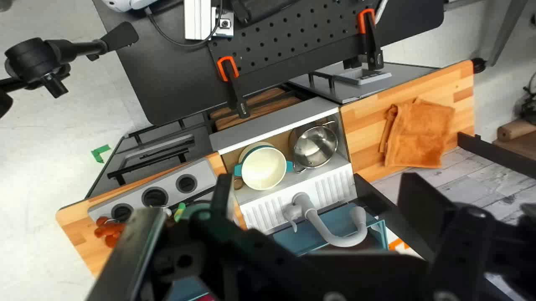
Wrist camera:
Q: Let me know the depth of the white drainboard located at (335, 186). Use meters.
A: 0.843
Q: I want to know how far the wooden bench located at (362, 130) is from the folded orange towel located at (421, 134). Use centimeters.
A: 17.0
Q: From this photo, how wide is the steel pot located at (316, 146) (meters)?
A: 0.135
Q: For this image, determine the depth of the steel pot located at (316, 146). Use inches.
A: 34.3
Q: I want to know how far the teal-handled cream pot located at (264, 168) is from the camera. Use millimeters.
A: 849
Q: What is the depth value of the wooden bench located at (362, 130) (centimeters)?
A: 81.2
